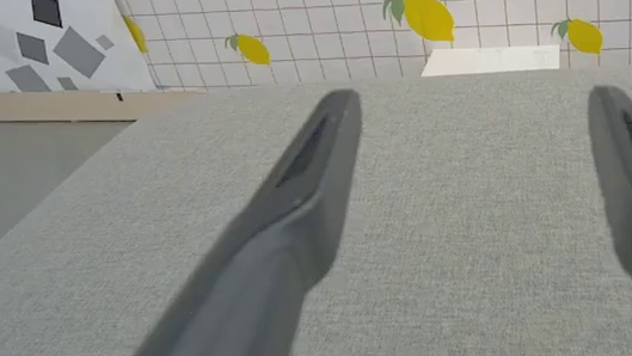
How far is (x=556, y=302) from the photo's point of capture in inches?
9.52

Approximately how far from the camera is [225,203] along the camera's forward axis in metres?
0.37

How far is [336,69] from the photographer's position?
41.96 inches

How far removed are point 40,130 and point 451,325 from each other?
1.34 meters

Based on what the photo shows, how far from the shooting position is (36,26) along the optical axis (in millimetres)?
1246

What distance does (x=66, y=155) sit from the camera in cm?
130.3

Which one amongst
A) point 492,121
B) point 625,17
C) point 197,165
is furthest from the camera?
point 625,17

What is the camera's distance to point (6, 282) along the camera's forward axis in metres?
0.38

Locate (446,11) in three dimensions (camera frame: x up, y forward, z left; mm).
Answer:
(271, 924, -206)

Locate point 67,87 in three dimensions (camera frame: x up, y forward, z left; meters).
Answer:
(0.193, 1.327, 0.505)

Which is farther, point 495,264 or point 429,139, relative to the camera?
point 429,139

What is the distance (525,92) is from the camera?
15.24 inches

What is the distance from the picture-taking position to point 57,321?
33.1 cm

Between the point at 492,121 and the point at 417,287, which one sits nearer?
the point at 417,287

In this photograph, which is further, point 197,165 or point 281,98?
point 281,98

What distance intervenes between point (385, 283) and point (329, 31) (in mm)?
803

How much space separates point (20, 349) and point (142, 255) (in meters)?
0.07

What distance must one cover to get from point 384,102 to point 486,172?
128 millimetres

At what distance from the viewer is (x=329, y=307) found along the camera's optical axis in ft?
0.92

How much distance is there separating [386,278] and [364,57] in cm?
79.6

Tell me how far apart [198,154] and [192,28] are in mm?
751

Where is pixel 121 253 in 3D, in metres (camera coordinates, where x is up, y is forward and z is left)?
(-0.039, 0.363, 0.104)

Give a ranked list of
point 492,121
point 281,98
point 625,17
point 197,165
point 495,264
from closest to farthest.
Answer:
point 495,264
point 492,121
point 197,165
point 281,98
point 625,17
